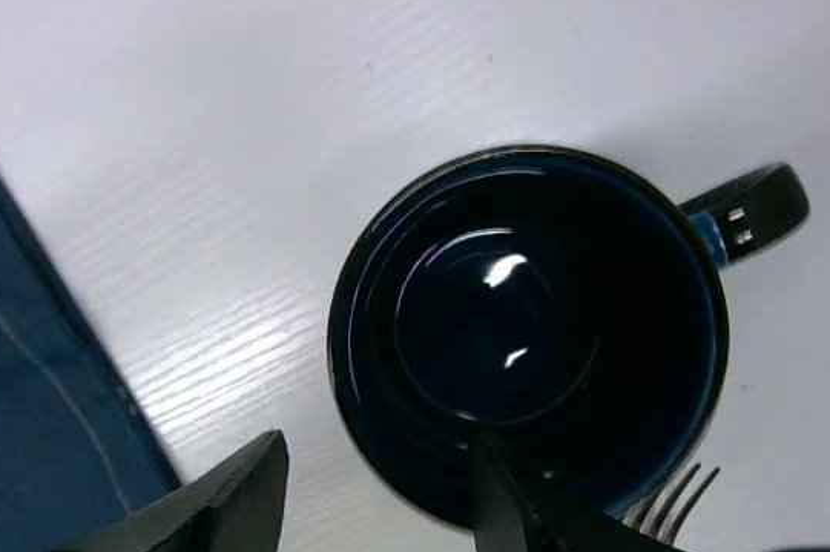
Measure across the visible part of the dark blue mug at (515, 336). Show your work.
Real span ~ 9.5 cm
Edges: (330, 322), (727, 353)
Span in pixels = sqrt((727 - 330)**2 + (353 - 322)**2) = 398 px
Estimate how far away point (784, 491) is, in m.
0.227
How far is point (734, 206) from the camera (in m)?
0.188
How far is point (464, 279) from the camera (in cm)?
20.1
